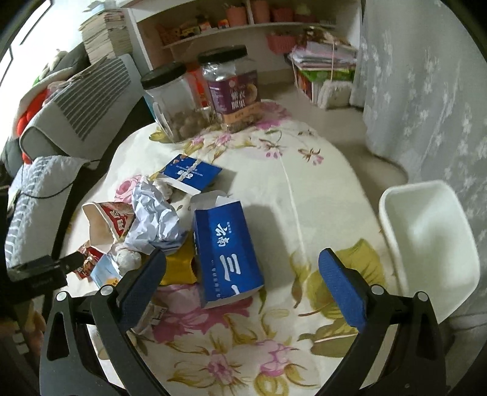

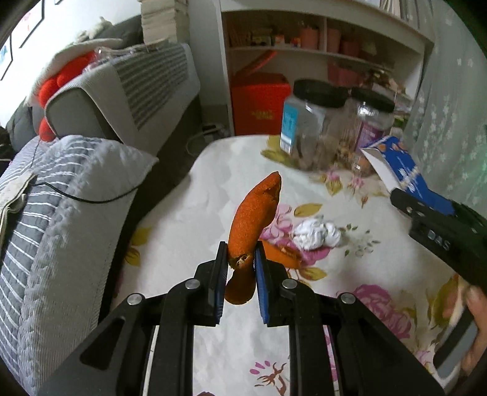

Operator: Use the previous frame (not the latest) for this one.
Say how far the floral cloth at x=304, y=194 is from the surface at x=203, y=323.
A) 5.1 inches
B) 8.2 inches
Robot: B)
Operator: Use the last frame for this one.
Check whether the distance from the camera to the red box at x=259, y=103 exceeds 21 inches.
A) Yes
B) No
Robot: A)
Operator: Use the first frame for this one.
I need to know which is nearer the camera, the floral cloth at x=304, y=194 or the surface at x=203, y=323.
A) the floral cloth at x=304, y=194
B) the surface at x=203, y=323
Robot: B)
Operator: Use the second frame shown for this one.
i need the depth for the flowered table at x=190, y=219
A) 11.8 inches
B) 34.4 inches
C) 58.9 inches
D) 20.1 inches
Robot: A)
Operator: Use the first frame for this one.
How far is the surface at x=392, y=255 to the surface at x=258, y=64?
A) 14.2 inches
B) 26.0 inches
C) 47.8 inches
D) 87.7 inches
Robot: C)
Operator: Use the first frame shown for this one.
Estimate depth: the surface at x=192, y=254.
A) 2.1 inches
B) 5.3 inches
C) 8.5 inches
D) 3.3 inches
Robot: C)
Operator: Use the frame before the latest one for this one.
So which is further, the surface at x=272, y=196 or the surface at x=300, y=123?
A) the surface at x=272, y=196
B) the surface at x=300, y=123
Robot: B)
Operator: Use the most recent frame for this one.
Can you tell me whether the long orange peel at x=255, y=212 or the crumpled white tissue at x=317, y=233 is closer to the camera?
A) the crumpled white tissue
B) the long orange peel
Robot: B)
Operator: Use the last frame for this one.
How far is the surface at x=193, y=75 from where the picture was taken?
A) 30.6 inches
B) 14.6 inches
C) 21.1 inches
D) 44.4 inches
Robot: A)
